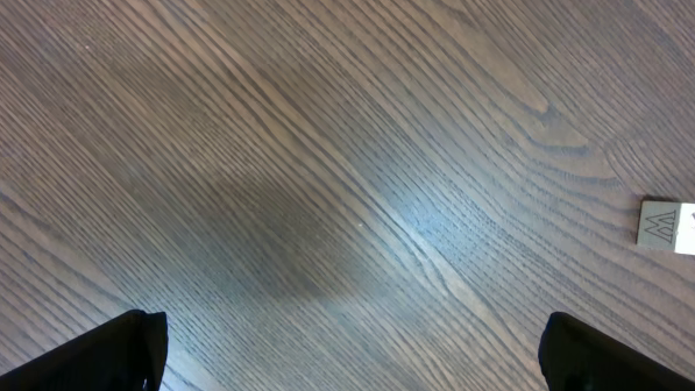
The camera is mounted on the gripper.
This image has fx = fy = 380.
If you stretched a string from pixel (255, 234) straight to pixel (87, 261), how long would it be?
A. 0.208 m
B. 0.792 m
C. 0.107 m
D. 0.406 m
C. 0.107 m
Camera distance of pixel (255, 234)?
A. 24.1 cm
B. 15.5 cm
A. 24.1 cm
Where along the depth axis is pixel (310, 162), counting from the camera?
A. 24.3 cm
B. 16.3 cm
A. 24.3 cm
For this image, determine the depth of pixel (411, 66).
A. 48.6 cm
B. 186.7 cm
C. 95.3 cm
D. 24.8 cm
D. 24.8 cm
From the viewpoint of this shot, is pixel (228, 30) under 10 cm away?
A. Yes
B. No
B. No
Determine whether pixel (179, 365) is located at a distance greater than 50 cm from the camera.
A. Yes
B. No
B. No
